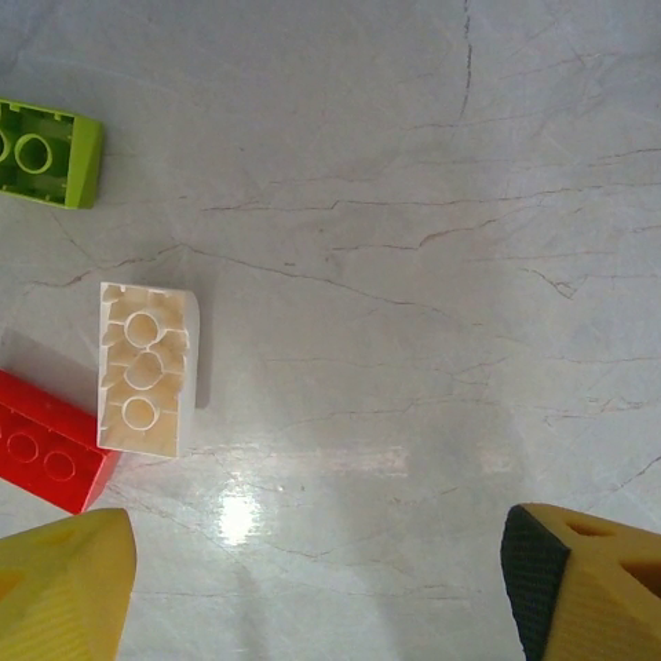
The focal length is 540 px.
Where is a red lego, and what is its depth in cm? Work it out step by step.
Position in the image: (8, 427)
Edges: (8, 480), (50, 396)
Apparent size = √((50 - 8)² + (480 - 396)²) = 94 px
Physical size ≈ 3.6 cm
Depth = focal length · physical size / apparent size = 540 · 3.6 / 94 = 20.7 cm
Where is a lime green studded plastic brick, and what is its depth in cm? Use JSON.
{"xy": [24, 150], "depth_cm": 18.7}
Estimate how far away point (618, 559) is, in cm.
7.0
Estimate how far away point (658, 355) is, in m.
0.20
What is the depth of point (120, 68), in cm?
19.6
